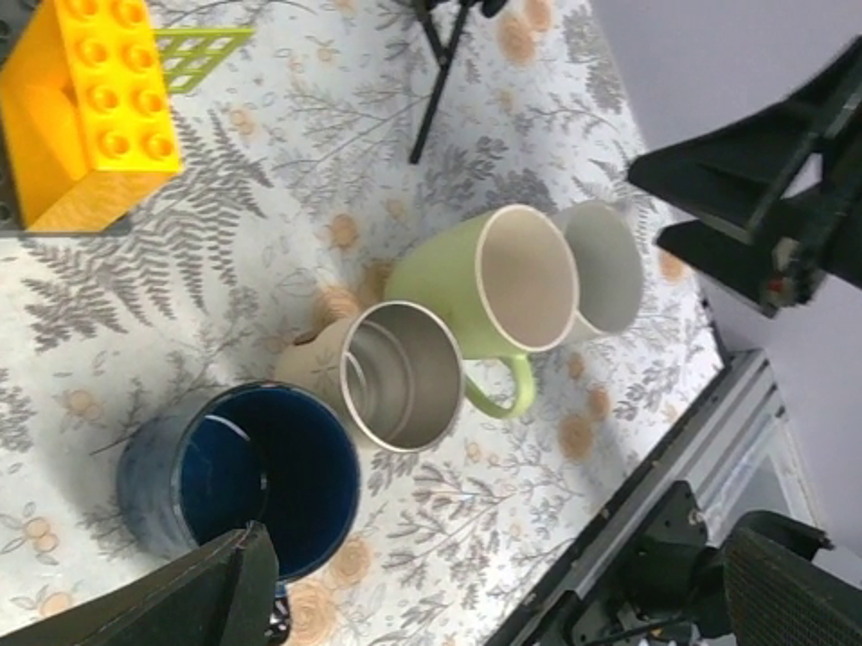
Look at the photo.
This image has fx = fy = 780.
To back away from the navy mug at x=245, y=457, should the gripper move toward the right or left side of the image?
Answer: right
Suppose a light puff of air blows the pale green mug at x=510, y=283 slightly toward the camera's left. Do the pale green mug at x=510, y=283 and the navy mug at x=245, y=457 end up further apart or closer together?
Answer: closer together
